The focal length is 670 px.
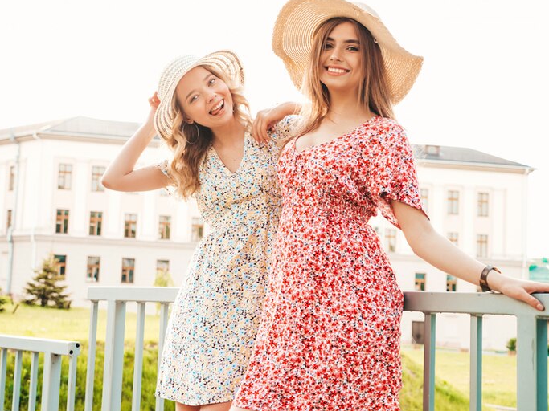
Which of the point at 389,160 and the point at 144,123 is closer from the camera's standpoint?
the point at 389,160

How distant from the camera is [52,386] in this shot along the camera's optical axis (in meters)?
2.14

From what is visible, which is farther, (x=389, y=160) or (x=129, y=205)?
(x=129, y=205)

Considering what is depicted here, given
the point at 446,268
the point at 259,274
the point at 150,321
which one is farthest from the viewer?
the point at 150,321

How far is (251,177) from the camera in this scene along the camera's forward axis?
170 cm

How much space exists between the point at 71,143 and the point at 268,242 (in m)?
27.7

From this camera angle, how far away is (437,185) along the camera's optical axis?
29.5 metres

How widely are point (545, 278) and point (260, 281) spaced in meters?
32.5

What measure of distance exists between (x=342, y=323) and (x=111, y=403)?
1241 millimetres

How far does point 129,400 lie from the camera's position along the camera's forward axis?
1489 cm

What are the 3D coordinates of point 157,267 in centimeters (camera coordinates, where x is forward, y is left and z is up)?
(2797, 493, -261)

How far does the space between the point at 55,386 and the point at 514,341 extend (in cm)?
2502

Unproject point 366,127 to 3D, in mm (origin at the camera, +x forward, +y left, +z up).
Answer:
(1506, -206, 177)

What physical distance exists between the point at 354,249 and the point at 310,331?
0.20m

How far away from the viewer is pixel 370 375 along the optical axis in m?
1.41

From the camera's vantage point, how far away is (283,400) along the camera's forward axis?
1393 millimetres

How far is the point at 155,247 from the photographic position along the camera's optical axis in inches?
1098

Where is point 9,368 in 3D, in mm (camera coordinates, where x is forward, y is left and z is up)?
(16832, 6713, -4140)

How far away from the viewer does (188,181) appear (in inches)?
70.5

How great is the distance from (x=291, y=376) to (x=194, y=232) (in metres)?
27.0

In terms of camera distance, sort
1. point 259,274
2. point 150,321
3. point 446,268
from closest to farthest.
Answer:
point 446,268, point 259,274, point 150,321

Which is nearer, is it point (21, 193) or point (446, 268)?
point (446, 268)

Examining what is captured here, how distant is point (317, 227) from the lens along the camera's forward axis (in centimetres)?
146
